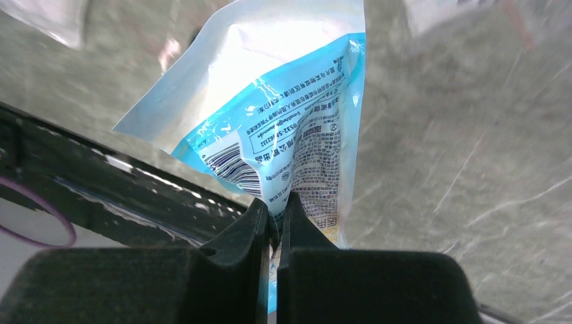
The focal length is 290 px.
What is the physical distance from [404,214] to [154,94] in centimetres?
25.8

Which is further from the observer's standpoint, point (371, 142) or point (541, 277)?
point (541, 277)

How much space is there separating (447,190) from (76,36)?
1.220 feet

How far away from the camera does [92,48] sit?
10.75 inches

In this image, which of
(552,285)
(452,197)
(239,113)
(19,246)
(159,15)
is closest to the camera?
(239,113)

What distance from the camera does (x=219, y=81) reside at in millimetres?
103

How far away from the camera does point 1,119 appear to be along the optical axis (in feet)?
1.052

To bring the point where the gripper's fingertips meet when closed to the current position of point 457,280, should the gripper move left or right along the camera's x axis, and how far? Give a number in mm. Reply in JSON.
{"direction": "right", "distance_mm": 24}

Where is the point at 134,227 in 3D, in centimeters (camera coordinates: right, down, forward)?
(-18.9, 8.0, 35.1)

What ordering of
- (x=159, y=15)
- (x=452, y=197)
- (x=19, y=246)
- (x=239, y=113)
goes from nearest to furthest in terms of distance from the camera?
(x=239, y=113) < (x=159, y=15) < (x=452, y=197) < (x=19, y=246)

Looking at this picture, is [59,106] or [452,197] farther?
[59,106]

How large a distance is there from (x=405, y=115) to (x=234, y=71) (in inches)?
7.47

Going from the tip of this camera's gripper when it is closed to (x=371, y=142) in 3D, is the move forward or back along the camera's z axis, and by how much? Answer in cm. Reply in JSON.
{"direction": "forward", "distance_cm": 11.5}

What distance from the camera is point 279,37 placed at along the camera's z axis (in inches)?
3.95

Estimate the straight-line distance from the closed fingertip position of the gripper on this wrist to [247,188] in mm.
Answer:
36

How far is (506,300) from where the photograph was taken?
31.0cm

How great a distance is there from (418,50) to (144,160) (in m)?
0.287

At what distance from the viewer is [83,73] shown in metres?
0.286

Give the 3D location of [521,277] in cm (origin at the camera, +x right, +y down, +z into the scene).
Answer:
(23.5, 12.0, 29.6)

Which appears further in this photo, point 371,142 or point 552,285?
point 552,285

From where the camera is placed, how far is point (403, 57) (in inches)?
9.14

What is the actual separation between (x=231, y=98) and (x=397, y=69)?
0.586 ft

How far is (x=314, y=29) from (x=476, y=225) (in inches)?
10.57

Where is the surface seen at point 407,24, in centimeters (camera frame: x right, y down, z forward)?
(8.9, -10.4, 22.2)

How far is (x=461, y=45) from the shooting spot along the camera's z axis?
0.728 feet

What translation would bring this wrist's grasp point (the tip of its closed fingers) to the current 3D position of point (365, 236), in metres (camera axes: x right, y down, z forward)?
(0.083, 0.061, 0.158)

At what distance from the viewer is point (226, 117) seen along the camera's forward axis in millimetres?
106
